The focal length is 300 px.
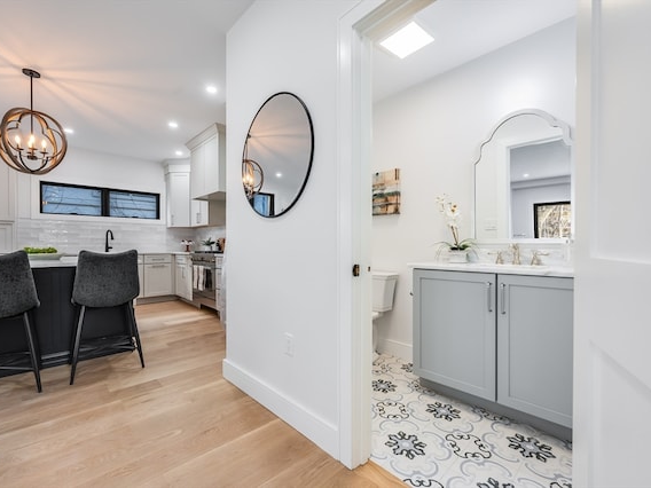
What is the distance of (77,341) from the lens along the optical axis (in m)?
2.17

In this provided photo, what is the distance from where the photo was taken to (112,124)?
3.86m

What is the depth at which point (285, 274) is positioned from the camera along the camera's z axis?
1758 mm

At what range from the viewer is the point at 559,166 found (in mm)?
1983

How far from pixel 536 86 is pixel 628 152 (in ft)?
6.71

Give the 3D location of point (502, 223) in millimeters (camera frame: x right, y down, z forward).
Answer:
(1261, -145, 2208)

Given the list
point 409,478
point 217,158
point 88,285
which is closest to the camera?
point 409,478

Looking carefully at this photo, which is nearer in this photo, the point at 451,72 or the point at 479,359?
the point at 479,359

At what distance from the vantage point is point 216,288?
163 inches

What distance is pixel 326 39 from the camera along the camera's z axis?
152 cm

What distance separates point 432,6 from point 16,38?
3.05 meters

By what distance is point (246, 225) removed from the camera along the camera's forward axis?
2.09 meters

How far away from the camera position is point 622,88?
0.51 m

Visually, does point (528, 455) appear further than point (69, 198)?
No

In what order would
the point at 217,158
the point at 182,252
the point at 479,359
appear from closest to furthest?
the point at 479,359, the point at 217,158, the point at 182,252

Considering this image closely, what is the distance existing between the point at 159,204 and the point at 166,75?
3.36 meters

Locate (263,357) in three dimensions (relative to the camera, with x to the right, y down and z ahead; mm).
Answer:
(-409, 736, 1936)

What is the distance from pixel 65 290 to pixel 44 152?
130 cm

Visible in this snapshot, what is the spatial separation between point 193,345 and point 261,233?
1795 mm

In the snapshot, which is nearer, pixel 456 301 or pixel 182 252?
pixel 456 301

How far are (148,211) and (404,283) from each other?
16.3 feet

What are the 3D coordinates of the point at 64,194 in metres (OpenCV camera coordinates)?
(-4.21, -0.81, 4.71)

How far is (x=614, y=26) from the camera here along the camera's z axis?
530 millimetres
